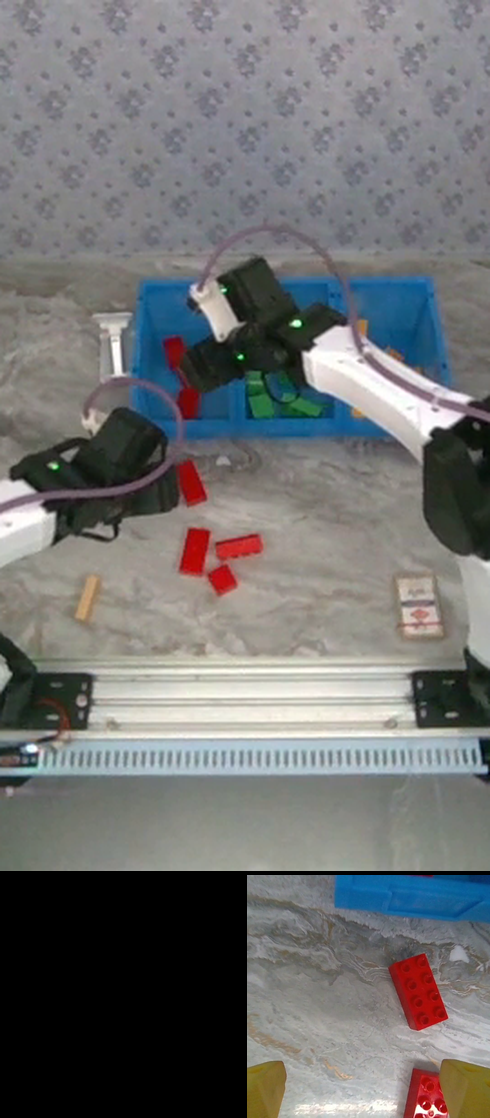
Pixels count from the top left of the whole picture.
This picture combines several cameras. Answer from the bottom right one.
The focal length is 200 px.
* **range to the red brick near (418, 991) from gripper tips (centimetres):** 10.7
